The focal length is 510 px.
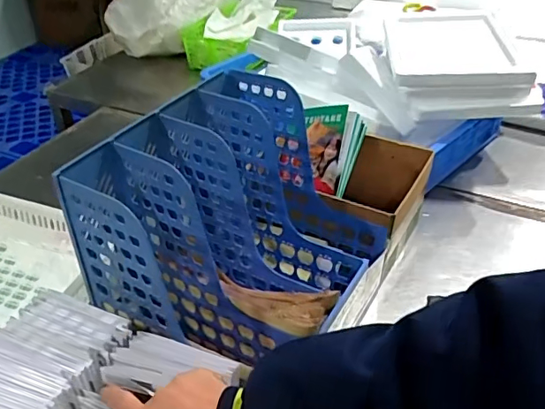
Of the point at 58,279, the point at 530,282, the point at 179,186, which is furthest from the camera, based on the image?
the point at 58,279

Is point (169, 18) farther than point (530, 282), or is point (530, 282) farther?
point (169, 18)

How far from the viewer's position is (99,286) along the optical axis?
0.572 m

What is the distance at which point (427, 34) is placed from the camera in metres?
1.118

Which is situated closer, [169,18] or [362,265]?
[362,265]

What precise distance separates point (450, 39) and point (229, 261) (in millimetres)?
747

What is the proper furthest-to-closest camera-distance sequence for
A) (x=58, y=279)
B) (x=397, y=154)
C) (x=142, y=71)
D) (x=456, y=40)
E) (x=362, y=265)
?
(x=142, y=71) > (x=456, y=40) > (x=397, y=154) > (x=58, y=279) > (x=362, y=265)

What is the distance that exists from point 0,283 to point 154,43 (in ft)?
2.873

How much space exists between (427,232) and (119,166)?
561 mm

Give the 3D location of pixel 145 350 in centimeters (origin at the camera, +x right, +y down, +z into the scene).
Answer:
(-12.6, 14.5, 49.1)

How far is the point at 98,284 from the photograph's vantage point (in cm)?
57.1

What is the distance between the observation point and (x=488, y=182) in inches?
40.39

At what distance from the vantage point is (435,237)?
899 millimetres

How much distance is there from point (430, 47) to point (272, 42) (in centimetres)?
34.2

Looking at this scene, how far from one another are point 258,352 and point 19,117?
2.254 m

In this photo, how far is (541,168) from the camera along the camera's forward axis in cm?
107.6

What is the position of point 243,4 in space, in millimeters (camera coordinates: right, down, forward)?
(-87, -573, 1495)

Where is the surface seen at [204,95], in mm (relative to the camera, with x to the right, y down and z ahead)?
(-87, -137, 648)

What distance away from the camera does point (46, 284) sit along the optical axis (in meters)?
0.759

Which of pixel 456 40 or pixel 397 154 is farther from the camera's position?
pixel 456 40

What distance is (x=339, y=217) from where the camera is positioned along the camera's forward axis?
2.488ft

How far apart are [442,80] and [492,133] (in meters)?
0.263

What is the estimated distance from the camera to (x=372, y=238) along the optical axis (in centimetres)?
74.5
